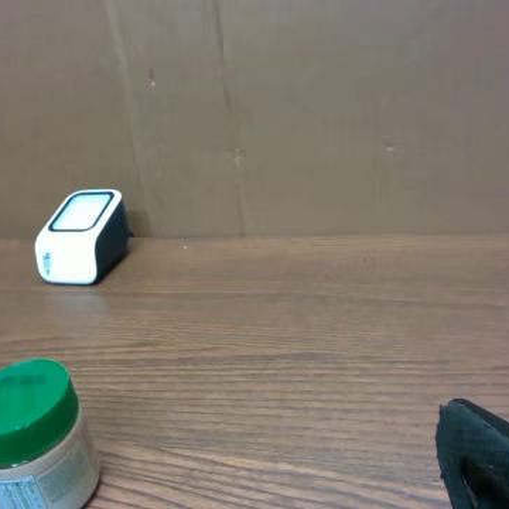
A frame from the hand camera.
How far ahead along the tool axis is the jar near (40, 468) from the TCP?
A: 0.342 m
B: 0.196 m
C: 0.113 m
C
Does the robot need to move its hand up or down, as its camera sees things, to point at the jar near (40, 468)?
A: down
B: up
A
From the jaws, how far left or right is the jar near (40, 468)?
A: 0.103 m left
B: 0.103 m right
A
